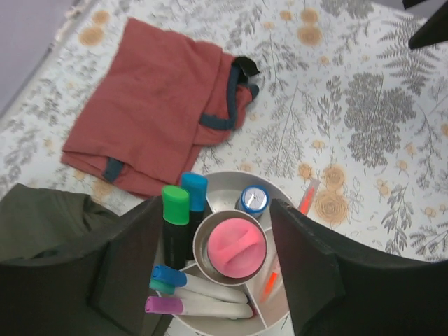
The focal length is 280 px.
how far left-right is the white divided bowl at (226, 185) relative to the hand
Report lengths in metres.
right: 0.009

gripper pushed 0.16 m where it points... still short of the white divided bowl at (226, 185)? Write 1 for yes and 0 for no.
0

